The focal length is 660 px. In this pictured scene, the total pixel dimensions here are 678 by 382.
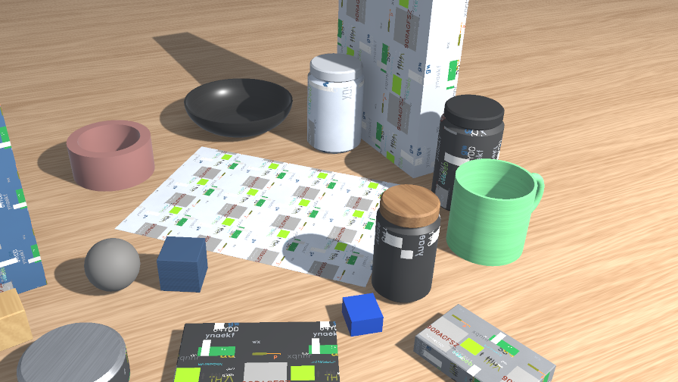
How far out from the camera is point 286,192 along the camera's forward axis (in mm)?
827

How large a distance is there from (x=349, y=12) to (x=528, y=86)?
405mm

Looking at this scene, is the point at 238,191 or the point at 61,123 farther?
the point at 61,123

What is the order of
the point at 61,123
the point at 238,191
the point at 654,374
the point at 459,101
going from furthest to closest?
the point at 61,123 > the point at 238,191 > the point at 459,101 > the point at 654,374

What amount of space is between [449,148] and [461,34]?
0.142 m

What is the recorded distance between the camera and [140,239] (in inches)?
28.99

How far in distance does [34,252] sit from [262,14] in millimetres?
912

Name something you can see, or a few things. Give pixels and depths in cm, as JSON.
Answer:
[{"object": "ball", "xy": [112, 264], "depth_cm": 63.1}, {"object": "block", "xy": [362, 314], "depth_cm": 61.8}, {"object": "jar", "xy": [405, 242], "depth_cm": 61.5}]

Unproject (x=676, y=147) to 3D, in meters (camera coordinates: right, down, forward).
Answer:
(0.495, -0.064, 0.967)

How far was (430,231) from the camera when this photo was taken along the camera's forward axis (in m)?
0.616

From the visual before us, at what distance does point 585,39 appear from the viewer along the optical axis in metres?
1.361

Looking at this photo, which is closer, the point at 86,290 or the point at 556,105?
the point at 86,290

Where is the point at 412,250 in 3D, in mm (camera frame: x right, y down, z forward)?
(69, 56, 619)

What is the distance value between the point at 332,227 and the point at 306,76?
1.491 feet

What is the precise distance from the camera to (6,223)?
0.612 meters

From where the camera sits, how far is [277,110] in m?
0.994

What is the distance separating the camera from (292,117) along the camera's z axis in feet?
3.305

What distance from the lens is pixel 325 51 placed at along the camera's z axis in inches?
49.38
